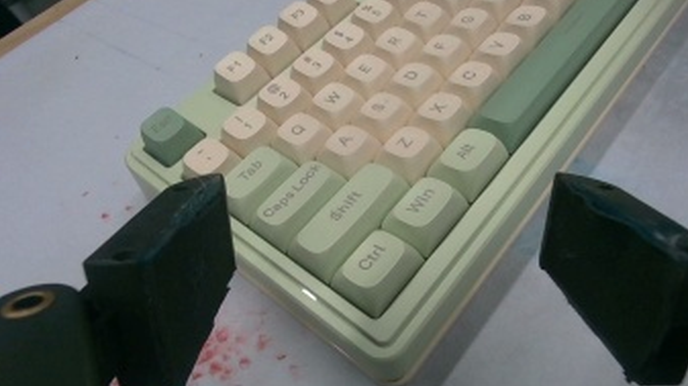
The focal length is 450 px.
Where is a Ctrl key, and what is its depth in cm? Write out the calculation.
Pixel: (384, 262)
Edge pixels: (353, 300), (400, 241)
Apparent size = sqrt((400 - 353)^2 + (300 - 241)^2) = 75 px
Actual size: about 2.1 cm
Depth = focal length * actual size / apparent size = 450 * 2.1 / 75 = 12.6 cm
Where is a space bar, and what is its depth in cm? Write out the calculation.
Pixel: (517, 105)
Edge pixels: (542, 43), (577, 71)
Apparent size = sqrt((577 - 542)^2 + (71 - 43)^2) = 45 px
Actual size: about 1.6 cm
Depth = focal length * actual size / apparent size = 450 * 1.6 / 45 = 16.0 cm
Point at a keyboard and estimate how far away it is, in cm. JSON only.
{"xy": [388, 123], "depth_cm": 15.4}
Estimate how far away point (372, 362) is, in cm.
12.1
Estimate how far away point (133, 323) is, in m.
0.072
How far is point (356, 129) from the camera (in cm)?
15.4
